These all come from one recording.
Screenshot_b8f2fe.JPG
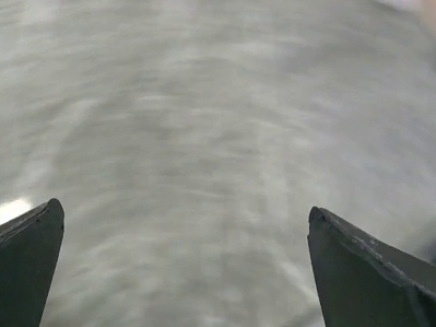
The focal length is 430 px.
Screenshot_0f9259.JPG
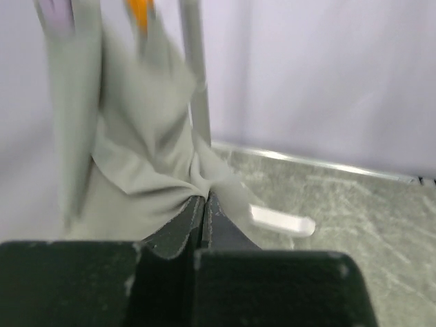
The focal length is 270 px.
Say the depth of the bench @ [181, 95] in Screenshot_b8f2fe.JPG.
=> ~48.1 cm
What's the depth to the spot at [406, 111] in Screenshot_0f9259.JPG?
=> ~52.6 cm
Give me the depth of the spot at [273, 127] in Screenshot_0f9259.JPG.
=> ~63.7 cm
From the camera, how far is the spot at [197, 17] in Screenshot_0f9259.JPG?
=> ~27.1 cm
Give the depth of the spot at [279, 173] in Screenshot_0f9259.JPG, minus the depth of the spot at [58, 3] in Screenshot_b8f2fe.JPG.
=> 12.4 cm
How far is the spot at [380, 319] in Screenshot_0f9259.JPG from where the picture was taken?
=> ~36.5 cm
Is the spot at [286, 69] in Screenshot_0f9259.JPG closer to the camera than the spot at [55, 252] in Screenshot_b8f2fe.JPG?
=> No
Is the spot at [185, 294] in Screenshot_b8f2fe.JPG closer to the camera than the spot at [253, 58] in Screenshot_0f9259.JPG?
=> Yes
